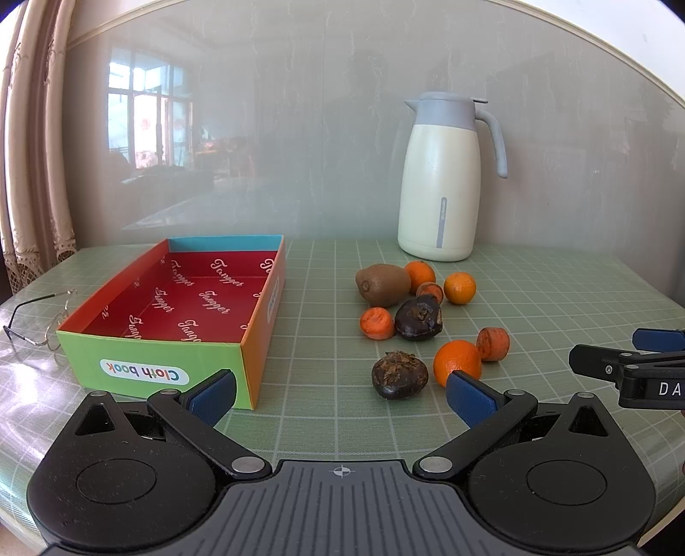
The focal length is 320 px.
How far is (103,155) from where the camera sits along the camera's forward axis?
0.519 m

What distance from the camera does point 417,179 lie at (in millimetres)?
452

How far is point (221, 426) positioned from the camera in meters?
0.195

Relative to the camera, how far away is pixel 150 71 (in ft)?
1.470

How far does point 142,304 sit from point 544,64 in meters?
0.826

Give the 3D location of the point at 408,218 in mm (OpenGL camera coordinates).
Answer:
(105, 122, -489)

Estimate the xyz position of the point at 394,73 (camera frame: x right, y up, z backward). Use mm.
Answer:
(95, 404, -473)

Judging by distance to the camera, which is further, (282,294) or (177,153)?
(177,153)

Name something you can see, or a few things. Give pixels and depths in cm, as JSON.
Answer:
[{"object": "kiwi", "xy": [382, 284], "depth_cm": 33.3}, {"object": "rough dark fruit", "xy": [399, 374], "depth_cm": 22.1}, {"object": "box", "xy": [150, 347], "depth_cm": 18.0}, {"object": "cream jug", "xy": [441, 179], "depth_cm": 43.5}, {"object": "table", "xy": [557, 273], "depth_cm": 46.4}, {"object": "dark brown fruit", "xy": [418, 318], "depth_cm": 29.5}]

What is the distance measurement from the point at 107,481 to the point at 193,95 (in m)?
0.659

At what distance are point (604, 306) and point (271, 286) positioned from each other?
46.4 cm

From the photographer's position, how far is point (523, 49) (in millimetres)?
423

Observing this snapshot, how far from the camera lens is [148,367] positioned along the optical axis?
0.189 metres

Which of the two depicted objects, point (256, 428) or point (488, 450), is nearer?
point (488, 450)

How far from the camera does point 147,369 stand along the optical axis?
18.9 cm

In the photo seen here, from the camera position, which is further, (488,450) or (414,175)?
(414,175)

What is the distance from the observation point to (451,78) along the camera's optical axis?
47.1cm

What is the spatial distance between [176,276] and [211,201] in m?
0.235
